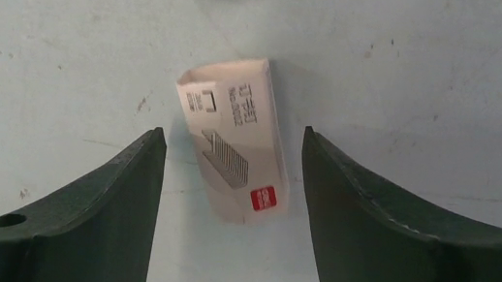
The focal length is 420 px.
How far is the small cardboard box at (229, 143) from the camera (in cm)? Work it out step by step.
Real size ≈ 2.8 cm
Opposite edges: (195, 149), (279, 136)
Size in pixels = √((279 − 195)² + (149 − 136)²) = 85 px
Distance = focal length × real size / size in pixels = 420 × 2.8 / 85 = 13.8 cm
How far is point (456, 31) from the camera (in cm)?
15.0
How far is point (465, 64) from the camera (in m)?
0.154
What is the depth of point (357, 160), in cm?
16.5
